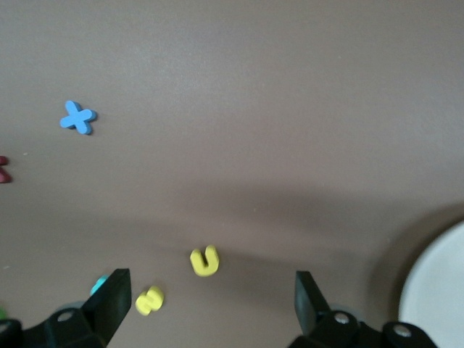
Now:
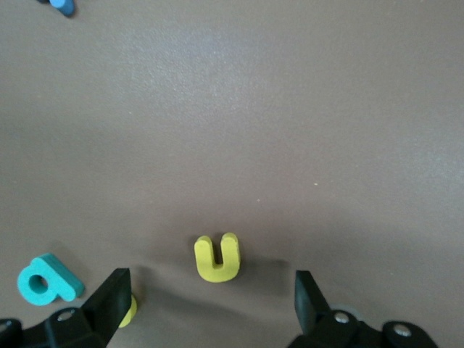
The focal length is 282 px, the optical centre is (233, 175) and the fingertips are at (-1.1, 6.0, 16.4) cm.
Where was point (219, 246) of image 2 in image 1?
[204, 255]
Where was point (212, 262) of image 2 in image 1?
[202, 264]
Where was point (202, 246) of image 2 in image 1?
[195, 256]
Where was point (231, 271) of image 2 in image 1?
[214, 267]
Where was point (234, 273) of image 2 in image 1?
[216, 268]
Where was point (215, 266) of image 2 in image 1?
[205, 266]
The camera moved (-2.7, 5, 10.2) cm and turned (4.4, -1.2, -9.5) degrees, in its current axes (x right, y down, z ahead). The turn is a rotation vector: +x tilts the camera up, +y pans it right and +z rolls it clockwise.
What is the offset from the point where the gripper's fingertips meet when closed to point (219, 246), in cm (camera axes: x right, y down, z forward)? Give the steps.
Match in image 1: (204, 255)
Lens distortion: small
With the camera's turn undone = (204, 255) rotated by (-4.4, 1.2, 9.5) degrees = (194, 273)
Disparity in y = 273 - 246 = 27 px
Pixels from centre = 273 - 175 = 98 px
Depth = (focal length · move down - pixels from centre · move ahead) / disparity = (282 · 5 - 98 · 10.2) / 27 = (1410 - 999.6) / 27 = 410.4 / 27 = 15.2 cm
Right of the camera = (x - centre x) · depth / focal length = (219 - 233) · 15.2 / 282 = -0.8 cm
Down from the camera = (y - centre y) · depth / focal length = (246 - 175) · 15.2 / 282 = 3.8 cm
From the fingertips = (right, down, depth) - fingertips = (-0.8, 3.8, 15.2) - (-1.1, 6.0, 16.4) = (0.3, -2.2, -1.2) cm
Between the fingers? no
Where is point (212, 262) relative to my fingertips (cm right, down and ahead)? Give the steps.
Match in image 1: (202, 264)
Lens distortion: small
With the camera's turn undone = (202, 264) rotated by (-4.4, 1.2, 9.5) degrees = (191, 282)
Disparity in x = 191 - 212 = -21 px
Pixels from centre = 191 - 233 = -42 px
Depth = (focal length · move right - pixels from centre · move ahead) / disparity = (282 · (-2.7) - (-42) · 10.2) / (-21) = (-761.4 - (-428.4)) / (-21) = -333 / (-21) = 15.9 cm
Right of the camera = (x - centre x) · depth / focal length = (212 - 233) · 15.9 / 282 = -1.2 cm
Down from the camera = (y - centre y) · depth / focal length = (262 - 175) · 15.9 / 282 = 4.9 cm
From the fingertips = (right, down, depth) - fingertips = (-1.2, 4.9, 15.9) - (-1.1, 6.0, 16.4) = (-0.1, -1.1, -0.5) cm
Between the fingers? maybe
